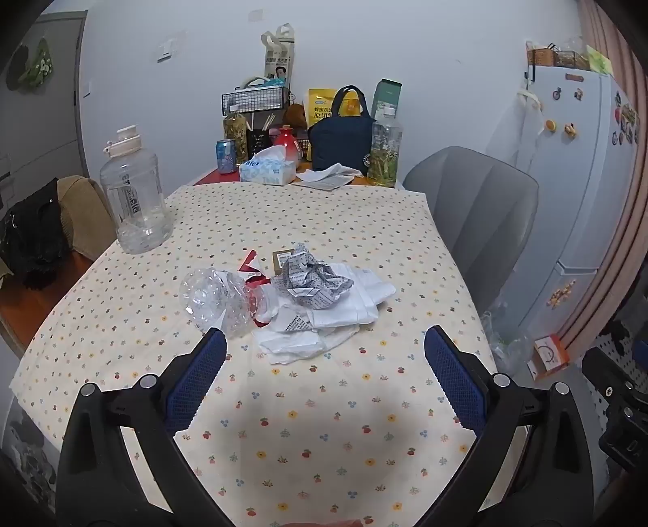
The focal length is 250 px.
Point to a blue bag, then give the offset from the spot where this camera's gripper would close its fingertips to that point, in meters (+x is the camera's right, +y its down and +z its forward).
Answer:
[342,138], offset (0.058, -0.400, 0.558)

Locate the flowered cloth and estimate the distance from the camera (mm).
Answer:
[324, 405], 198 mm

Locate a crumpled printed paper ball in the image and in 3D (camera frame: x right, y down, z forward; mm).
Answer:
(312, 280), at (-11, 20, 239)

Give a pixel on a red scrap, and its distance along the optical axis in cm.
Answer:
(245, 266), 34.6 cm

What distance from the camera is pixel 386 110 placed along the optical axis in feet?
1.994

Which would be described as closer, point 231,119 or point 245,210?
point 245,210

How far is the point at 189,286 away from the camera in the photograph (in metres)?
0.258

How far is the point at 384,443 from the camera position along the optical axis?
0.167 m

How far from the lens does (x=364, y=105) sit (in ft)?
2.338

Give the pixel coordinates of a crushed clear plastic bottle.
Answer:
(215, 300)

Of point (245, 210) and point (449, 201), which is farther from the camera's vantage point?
point (449, 201)

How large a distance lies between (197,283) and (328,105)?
31.30 inches

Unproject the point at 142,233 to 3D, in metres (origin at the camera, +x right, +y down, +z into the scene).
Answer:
(-0.331, -0.048, 0.365)

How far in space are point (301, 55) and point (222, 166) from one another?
0.602 m

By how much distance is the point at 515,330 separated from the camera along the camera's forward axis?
84.5 centimetres

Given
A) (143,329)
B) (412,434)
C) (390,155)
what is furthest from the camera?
(390,155)

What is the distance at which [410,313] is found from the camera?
0.296 metres

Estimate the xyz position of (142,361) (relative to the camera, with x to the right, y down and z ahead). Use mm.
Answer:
(-203, 114, 207)

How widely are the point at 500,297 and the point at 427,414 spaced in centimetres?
113.4

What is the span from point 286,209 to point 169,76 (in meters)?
1.040

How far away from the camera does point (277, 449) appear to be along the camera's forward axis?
6.30 inches

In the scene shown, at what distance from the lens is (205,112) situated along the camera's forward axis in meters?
0.898

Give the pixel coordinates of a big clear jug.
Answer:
(136, 195)
